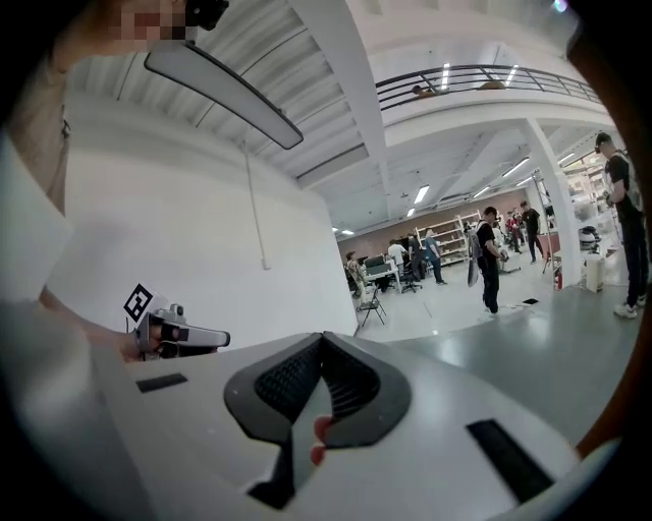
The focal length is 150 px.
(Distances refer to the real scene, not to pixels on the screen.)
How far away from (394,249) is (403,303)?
208.2 cm

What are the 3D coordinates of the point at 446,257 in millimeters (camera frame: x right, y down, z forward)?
(5054, -52, 5470)

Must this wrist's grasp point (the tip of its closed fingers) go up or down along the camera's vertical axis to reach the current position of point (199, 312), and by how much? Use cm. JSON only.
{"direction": "down", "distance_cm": 26.6}

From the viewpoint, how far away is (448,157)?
2.311 m

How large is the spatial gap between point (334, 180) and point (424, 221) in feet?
13.920

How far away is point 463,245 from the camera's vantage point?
493.9 centimetres

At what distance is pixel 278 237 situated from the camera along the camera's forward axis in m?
1.590

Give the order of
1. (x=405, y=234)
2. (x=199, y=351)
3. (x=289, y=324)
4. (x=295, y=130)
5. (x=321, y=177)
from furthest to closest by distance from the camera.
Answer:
1. (x=405, y=234)
2. (x=321, y=177)
3. (x=289, y=324)
4. (x=295, y=130)
5. (x=199, y=351)

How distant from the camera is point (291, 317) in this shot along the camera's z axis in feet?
4.725

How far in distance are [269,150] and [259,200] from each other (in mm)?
689

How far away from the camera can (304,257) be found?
1922 millimetres

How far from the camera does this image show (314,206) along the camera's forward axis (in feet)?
8.661

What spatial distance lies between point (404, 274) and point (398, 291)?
62.6 centimetres

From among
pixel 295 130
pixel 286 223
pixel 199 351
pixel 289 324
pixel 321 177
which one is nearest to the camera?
pixel 199 351

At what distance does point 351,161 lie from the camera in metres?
1.906

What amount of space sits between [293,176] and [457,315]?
12.144 feet

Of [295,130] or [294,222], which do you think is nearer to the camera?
[295,130]

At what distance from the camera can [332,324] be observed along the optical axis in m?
2.129

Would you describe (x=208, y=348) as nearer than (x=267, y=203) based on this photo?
Yes

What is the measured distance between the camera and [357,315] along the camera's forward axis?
373.5cm

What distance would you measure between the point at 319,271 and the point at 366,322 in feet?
6.447

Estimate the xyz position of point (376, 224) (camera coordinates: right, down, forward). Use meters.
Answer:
(1.894, -1.302, 5.514)

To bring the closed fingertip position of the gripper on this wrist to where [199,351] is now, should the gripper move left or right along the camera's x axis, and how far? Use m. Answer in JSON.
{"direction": "left", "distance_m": 0.186}

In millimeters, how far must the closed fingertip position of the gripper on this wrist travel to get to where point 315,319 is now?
1810

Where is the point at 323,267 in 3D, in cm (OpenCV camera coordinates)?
(-3.3, 12.1, 233.3)

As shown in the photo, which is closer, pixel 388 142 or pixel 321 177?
pixel 388 142

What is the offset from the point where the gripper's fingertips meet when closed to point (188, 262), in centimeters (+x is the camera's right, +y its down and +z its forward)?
(-82.1, -3.6, 64.7)
